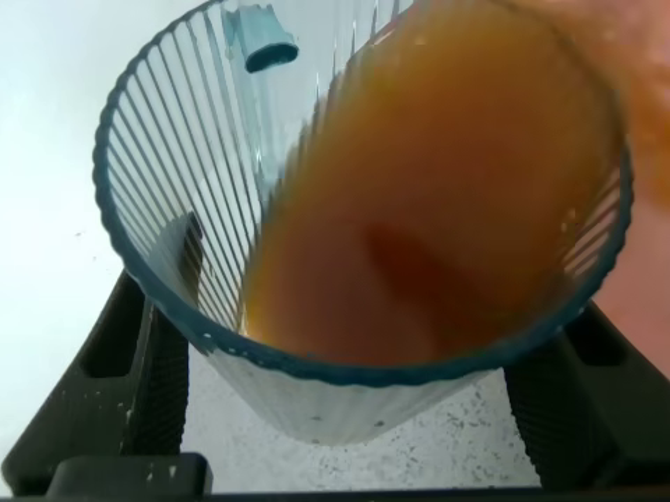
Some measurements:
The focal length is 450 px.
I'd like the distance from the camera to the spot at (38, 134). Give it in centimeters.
23.5 cm

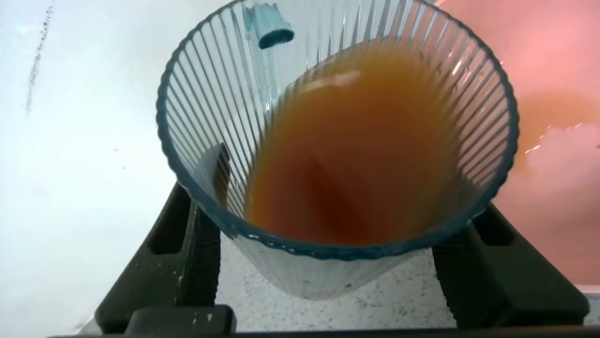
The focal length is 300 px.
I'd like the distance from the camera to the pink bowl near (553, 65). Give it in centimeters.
16.6 cm

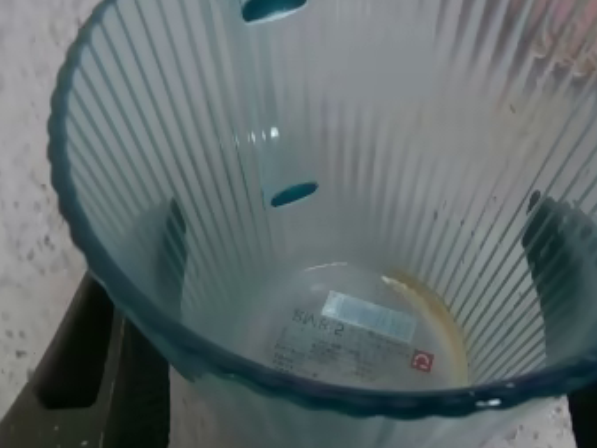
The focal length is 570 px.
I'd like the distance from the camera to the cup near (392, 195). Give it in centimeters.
15.3 cm

